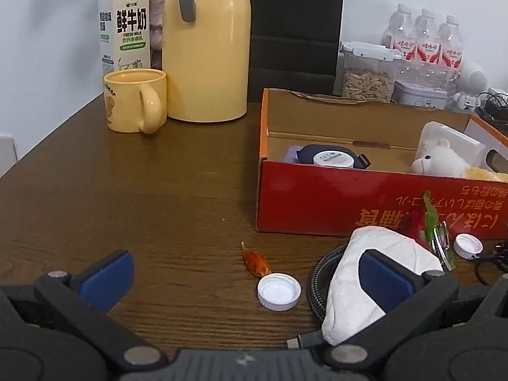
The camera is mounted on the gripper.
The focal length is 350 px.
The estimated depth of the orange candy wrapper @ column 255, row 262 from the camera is 0.257 m.
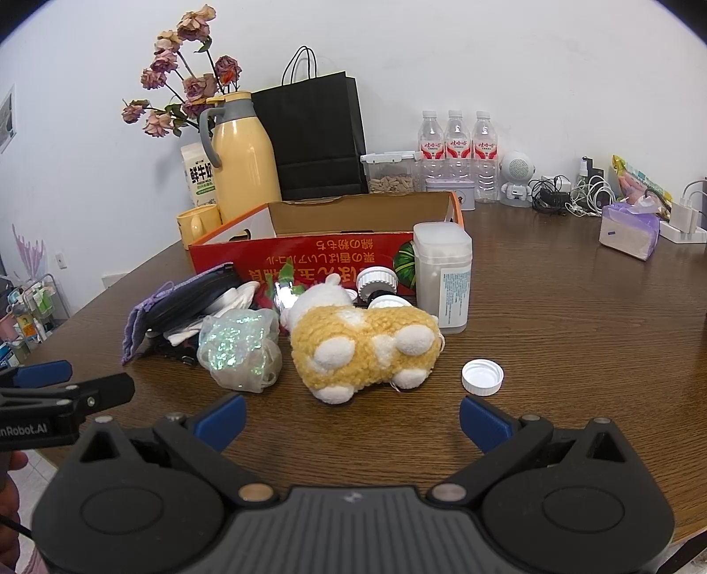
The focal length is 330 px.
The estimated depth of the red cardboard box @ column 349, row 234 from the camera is 0.315 m.
